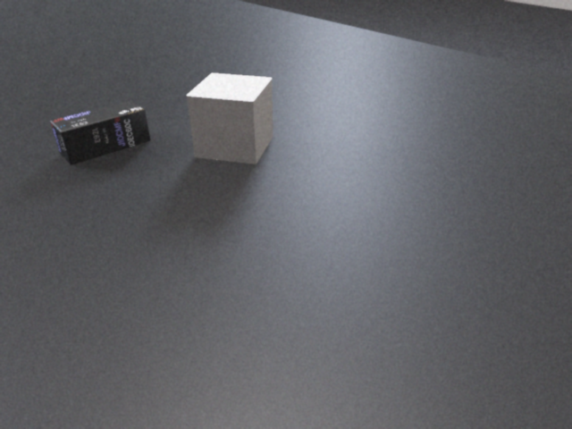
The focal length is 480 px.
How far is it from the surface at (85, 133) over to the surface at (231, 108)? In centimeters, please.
13.2
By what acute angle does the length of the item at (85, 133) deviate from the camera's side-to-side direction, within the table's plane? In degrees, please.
39
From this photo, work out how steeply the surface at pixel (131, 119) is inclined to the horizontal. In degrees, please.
90
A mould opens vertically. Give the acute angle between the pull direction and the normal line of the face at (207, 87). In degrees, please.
0
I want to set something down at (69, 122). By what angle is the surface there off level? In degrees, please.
0
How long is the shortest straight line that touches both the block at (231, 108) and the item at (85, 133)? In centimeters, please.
5.4
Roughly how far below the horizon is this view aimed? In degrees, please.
35
